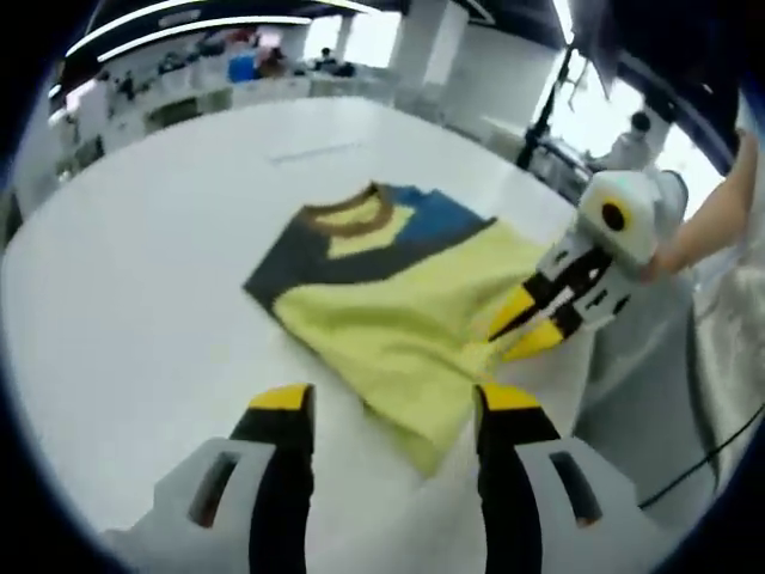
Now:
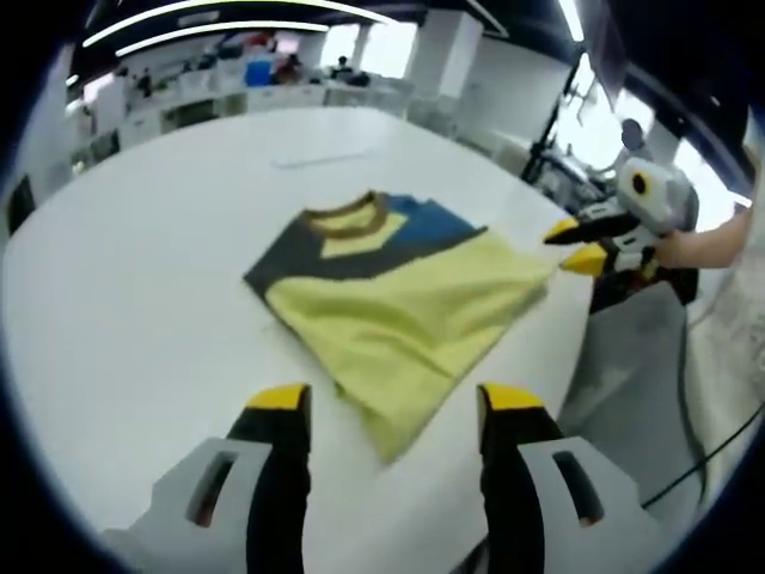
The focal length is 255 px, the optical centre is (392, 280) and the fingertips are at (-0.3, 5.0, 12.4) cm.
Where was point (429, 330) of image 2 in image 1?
[449, 330]
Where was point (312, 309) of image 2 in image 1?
[323, 317]
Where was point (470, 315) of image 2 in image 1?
[489, 312]
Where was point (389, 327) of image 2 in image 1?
[405, 331]
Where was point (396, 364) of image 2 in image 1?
[415, 369]
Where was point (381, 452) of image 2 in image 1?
[420, 469]
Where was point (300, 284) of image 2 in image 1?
[308, 291]
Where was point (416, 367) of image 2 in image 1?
[441, 372]
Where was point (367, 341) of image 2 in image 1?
[384, 347]
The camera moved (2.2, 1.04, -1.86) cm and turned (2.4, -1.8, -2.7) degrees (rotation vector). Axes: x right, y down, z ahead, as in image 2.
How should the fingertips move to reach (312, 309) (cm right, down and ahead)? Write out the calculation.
Match in image 1: (323, 317)
Lens distortion: too large to triangulate
Estimated depth ≈ 19.7 cm
Right of the camera ≈ -6.4 cm
Down from the camera ≈ 2.3 cm
Offset = (right, down, depth) − fingertips = (-6.4, 2.3, 19.7) − (-0.3, 5.0, 12.4) = (-6.1, -2.7, 7.3) cm
If I closed now, would that point be between the fingertips? no
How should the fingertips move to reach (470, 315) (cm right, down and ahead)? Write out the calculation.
Match in image 1: (489, 312)
Lens distortion: too large to triangulate
Estimated depth ≈ 24.8 cm
Right of the camera ≈ 7.9 cm
Down from the camera ≈ 3.5 cm
Offset = (right, down, depth) − fingertips = (7.9, 3.5, 24.8) − (-0.3, 5.0, 12.4) = (8.2, -1.5, 12.4) cm
If I closed now, would that point be between the fingertips? no
